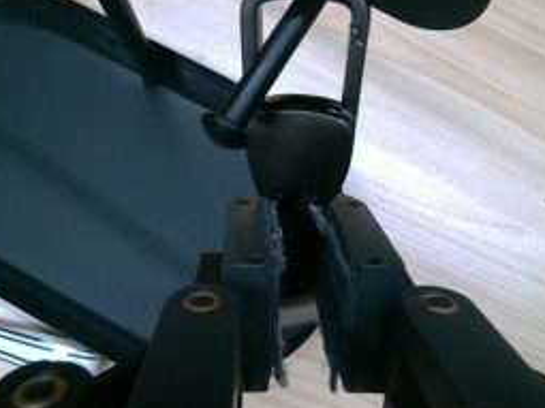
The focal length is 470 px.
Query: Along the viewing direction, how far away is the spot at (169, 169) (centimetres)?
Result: about 26.5 cm
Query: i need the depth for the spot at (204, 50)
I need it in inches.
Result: about 11.0 in
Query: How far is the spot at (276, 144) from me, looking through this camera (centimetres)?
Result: about 9.8 cm
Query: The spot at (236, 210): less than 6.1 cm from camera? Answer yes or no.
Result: no
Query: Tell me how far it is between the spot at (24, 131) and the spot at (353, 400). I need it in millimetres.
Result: about 241 mm
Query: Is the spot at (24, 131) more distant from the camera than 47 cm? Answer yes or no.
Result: no
